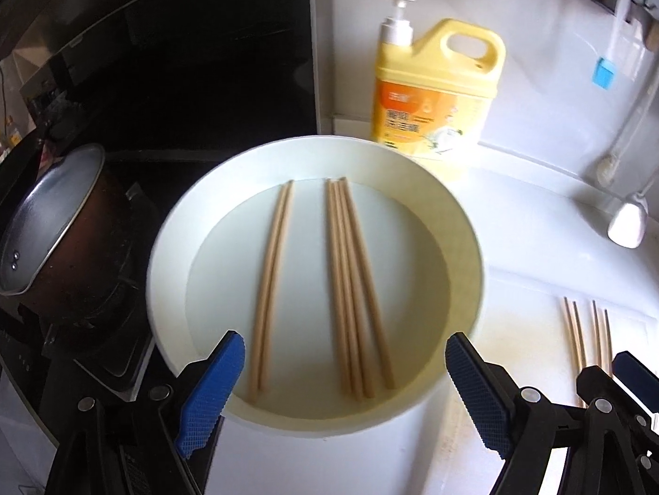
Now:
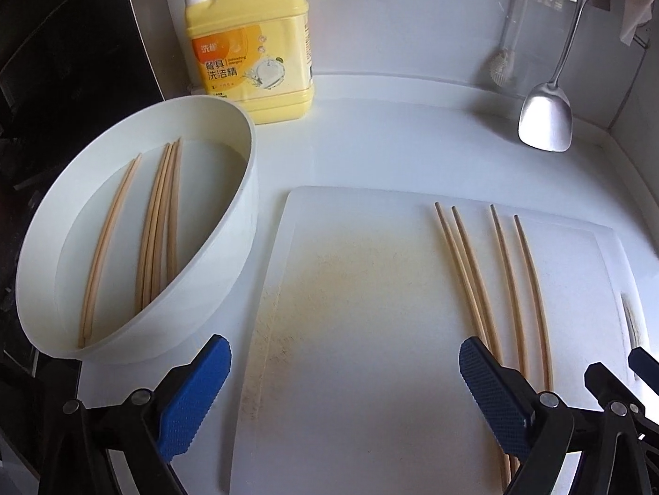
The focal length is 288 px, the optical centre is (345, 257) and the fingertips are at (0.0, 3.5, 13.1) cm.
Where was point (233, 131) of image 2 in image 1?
[419, 195]
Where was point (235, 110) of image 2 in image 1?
[434, 180]
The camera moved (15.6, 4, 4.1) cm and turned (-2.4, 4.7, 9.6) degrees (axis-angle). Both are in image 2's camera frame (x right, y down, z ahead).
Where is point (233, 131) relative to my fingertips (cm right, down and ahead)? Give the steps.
In image 1: (419, 195)
Lens distortion: too large to triangulate
Depth ≈ 25.5 cm
Right of the camera ≈ -11.3 cm
Down from the camera ≈ -12.7 cm
Offset = (right, down, depth) - fingertips = (-11.3, -12.7, 25.5) - (0.0, 3.5, 13.1) = (-11.3, -16.2, 12.4) cm
Between the fingers? no
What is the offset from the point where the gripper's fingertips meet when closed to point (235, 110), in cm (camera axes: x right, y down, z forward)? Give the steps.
In image 1: (434, 180)
Lens distortion: too large to triangulate
Depth ≈ 22.7 cm
Right of the camera ≈ -10.2 cm
Down from the camera ≈ -13.5 cm
Offset = (right, down, depth) - fingertips = (-10.2, -13.5, 22.7) - (0.0, 3.5, 13.1) = (-10.2, -17.0, 9.6) cm
Between the fingers? no
